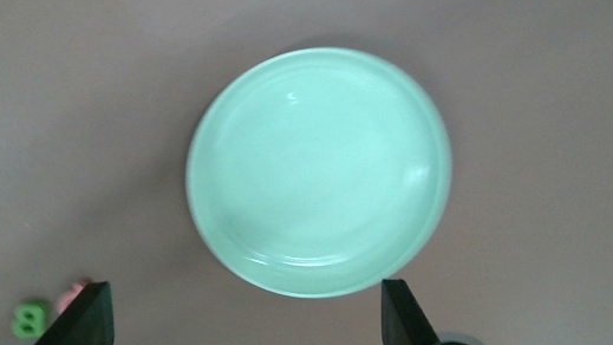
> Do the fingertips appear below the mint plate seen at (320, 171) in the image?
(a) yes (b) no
(a) yes
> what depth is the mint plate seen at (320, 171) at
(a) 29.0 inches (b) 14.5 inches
(b) 14.5 inches
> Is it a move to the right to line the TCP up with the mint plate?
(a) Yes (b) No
(a) Yes
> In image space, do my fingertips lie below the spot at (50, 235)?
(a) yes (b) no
(a) yes
